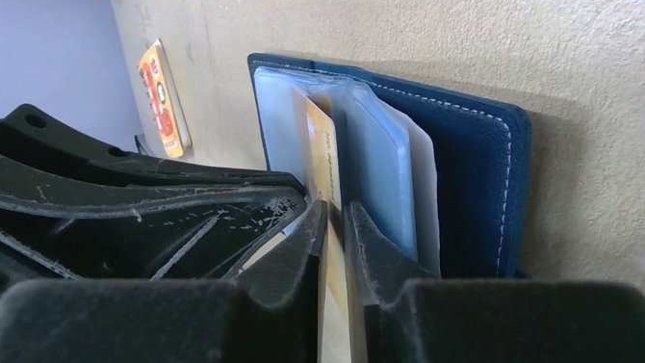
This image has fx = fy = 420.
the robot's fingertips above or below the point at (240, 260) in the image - above
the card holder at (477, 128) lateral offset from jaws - right by 36 millimeters
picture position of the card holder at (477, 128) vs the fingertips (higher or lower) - higher
